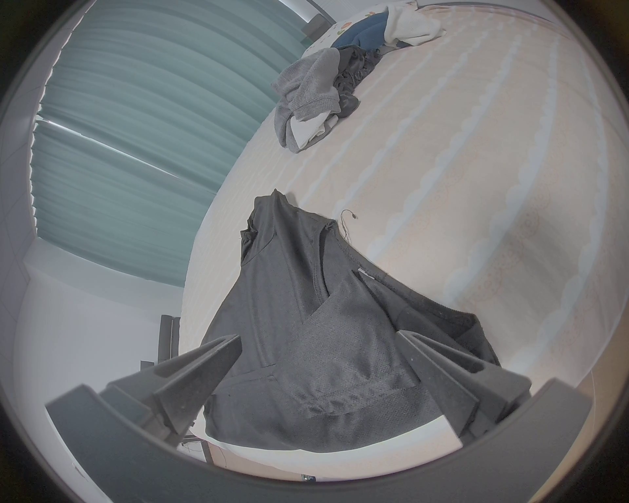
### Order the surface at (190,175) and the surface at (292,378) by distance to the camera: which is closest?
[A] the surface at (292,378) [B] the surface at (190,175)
A

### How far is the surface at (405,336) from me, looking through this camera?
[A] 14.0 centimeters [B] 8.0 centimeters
B

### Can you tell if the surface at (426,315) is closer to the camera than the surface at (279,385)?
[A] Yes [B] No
A

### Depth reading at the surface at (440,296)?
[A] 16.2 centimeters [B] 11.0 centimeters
B

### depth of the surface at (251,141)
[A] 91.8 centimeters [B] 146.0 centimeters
A

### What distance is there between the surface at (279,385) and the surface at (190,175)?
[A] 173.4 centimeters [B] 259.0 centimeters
A

